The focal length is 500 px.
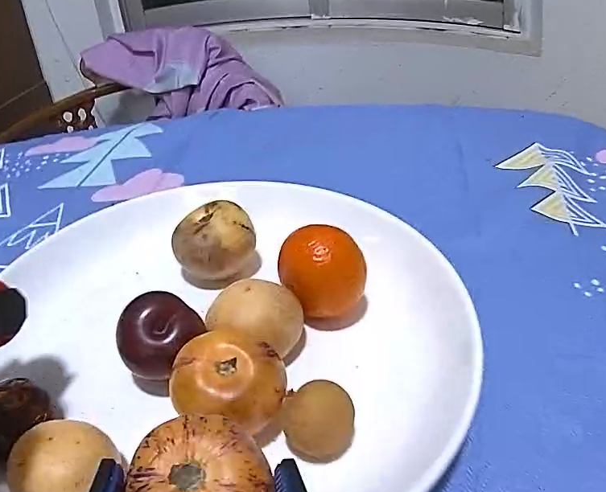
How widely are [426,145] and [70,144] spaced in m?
0.37

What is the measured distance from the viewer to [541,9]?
42.93 inches

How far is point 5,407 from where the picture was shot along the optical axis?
0.563 ft

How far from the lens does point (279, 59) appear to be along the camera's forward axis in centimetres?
126.4

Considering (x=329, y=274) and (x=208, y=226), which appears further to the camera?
(x=208, y=226)

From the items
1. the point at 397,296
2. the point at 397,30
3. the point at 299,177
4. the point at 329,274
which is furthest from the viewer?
the point at 397,30

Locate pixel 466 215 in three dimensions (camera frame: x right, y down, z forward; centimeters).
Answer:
(11.7, -2.6, 34.3)

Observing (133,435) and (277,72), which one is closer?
(133,435)

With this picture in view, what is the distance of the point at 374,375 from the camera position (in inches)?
8.60

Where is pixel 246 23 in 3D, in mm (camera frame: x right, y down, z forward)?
(-128, -638, 1307)

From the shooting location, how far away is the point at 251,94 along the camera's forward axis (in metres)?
0.89

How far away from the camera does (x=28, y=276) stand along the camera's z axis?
26.0cm

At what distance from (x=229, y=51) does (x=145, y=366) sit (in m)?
0.95

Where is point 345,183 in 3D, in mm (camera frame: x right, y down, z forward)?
(33, -48, 380)

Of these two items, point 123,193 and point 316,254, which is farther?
point 123,193

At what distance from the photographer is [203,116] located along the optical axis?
1.677 feet

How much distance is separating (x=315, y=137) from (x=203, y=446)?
378 mm

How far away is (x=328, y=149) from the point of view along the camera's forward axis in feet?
1.41

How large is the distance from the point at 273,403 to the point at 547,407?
13.5 centimetres

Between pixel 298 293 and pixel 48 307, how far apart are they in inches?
5.78

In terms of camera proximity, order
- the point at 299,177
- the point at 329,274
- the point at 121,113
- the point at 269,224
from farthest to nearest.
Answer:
1. the point at 121,113
2. the point at 299,177
3. the point at 269,224
4. the point at 329,274

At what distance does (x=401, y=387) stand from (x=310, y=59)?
118.3 cm

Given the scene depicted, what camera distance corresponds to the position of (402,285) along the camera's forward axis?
25.2 cm
